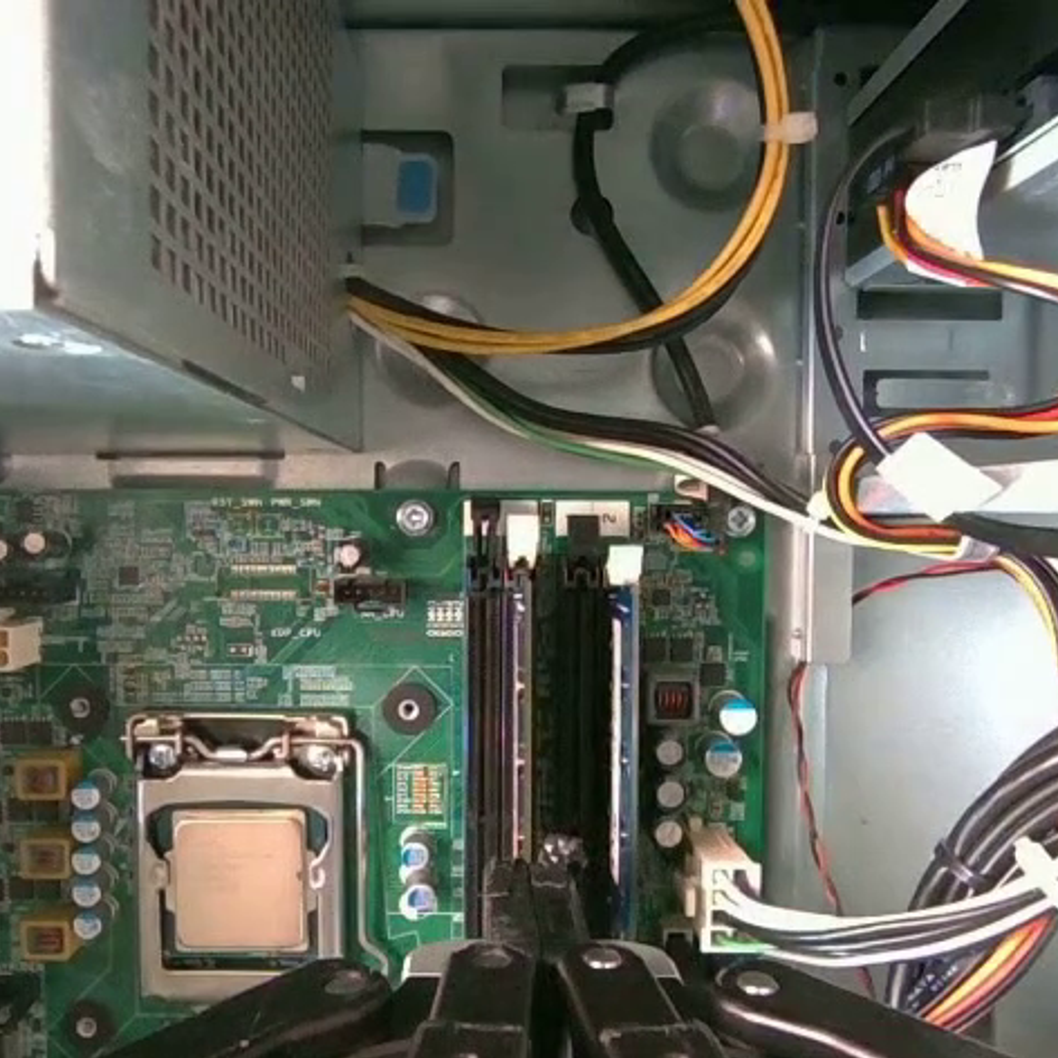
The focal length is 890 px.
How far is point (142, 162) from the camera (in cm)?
7.4
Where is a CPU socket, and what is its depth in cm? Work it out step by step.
Location: (243, 861)
Opposite edges: (137, 857), (348, 857)
Size in pixels = 348 − 137 = 211 px
Physical size ≈ 4.7 cm
Depth = focal length × physical size / size in pixels = 890 × 4.7 / 211 = 19.8 cm
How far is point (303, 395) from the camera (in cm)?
14.3
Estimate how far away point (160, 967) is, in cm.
19.9
